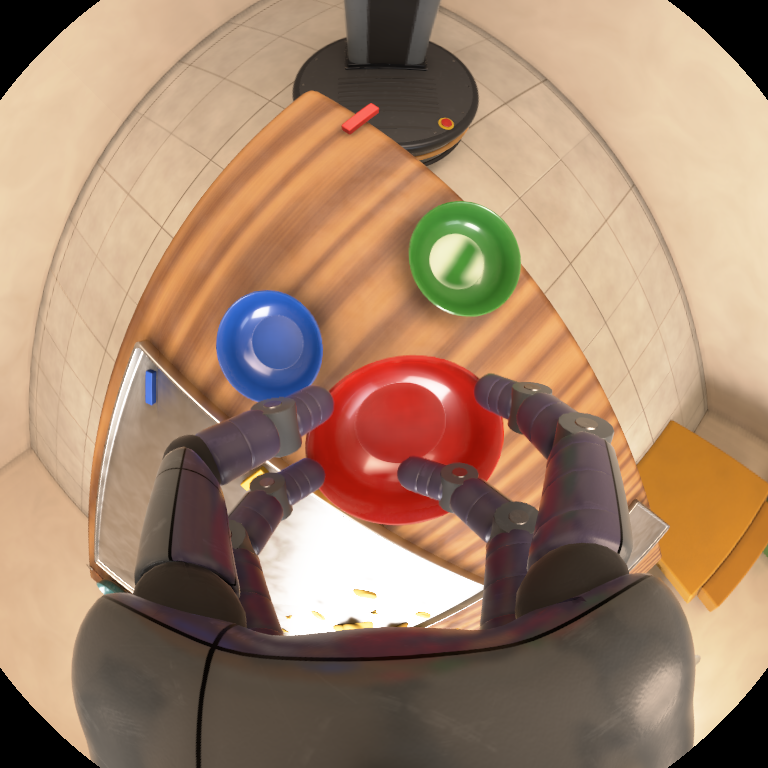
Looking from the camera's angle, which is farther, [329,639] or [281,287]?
[281,287]

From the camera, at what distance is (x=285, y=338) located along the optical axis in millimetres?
311

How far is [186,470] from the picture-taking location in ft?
0.204

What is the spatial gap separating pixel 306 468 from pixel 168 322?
31.4 cm

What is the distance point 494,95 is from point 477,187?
0.532 m

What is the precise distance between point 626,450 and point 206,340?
720 millimetres

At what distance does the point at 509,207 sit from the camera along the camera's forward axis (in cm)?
90.1

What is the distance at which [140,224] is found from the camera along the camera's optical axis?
0.813m

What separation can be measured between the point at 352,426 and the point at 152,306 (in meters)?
0.334

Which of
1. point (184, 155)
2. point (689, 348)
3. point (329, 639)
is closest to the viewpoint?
point (329, 639)

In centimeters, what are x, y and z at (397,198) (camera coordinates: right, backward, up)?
(1.5, -27.5, 20.6)

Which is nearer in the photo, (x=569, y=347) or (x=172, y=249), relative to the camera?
(x=172, y=249)

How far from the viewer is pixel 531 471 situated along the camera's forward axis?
15.62 inches

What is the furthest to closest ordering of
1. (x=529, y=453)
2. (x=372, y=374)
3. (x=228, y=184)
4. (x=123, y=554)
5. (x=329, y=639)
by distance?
(x=123, y=554), (x=529, y=453), (x=228, y=184), (x=372, y=374), (x=329, y=639)

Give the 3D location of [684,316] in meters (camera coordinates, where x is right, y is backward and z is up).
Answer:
(1.884, -1.057, 0.423)

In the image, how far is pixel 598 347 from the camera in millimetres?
1094

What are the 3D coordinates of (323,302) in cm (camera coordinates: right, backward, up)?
(-6.8, -30.8, 9.1)

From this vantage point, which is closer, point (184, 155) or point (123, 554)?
point (123, 554)

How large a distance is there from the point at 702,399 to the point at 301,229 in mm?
2821

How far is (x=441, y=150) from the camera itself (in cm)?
68.3

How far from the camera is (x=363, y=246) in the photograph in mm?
291

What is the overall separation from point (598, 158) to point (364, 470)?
5.465ft

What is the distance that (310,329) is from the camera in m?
0.302
